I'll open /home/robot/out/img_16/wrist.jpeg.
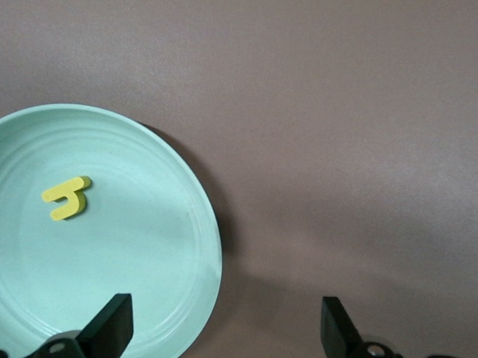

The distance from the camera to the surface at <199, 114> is 23 centimetres.
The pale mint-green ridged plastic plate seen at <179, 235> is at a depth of 23 centimetres.
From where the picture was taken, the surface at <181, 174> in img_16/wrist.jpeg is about 22 centimetres away.
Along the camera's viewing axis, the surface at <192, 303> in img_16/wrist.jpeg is 23 centimetres out.
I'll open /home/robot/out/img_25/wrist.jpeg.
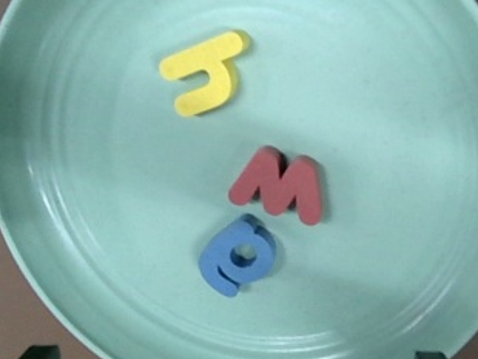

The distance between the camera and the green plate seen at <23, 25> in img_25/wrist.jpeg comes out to 22 centimetres.
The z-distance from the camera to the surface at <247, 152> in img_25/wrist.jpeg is 23 centimetres.
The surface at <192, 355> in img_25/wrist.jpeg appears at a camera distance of 26 centimetres.
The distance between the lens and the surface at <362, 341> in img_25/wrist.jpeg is 24 centimetres.
